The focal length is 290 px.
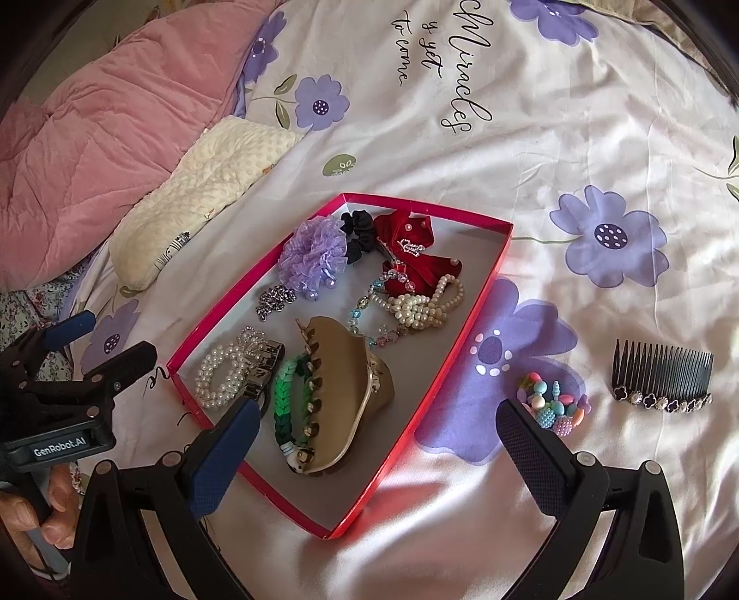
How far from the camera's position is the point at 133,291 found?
34.5cm

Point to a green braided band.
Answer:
[287,393]

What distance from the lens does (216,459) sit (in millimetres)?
70

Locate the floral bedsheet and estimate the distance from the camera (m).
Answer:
(577, 138), 0.259 m

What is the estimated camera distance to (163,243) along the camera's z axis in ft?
1.14

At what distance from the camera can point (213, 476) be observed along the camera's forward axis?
0.07 m

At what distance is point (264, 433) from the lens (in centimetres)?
18.2

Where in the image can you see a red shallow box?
(485, 281)

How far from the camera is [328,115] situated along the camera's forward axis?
0.47 m

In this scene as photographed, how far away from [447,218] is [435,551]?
287 millimetres

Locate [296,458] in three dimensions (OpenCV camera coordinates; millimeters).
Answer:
(-48, 85, 153)

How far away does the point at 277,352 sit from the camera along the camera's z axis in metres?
0.21

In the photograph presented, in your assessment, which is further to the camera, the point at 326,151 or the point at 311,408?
the point at 326,151

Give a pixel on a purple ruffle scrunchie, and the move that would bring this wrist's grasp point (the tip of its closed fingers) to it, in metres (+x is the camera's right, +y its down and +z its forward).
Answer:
[314,256], offset (-0.053, -0.088, 0.104)

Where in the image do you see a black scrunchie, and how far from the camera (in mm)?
(358, 230), 278 mm

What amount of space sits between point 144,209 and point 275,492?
57.3 cm

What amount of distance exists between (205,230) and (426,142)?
37.9 centimetres

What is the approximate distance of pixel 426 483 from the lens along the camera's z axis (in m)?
0.15

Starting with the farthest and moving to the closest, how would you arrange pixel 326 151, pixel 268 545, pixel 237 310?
pixel 326 151, pixel 237 310, pixel 268 545

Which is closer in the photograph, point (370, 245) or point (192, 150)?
point (370, 245)

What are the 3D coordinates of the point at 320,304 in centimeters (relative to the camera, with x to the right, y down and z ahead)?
(-5.0, -1.1, 25.4)

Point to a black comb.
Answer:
[660,376]

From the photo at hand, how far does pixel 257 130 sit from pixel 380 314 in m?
0.53
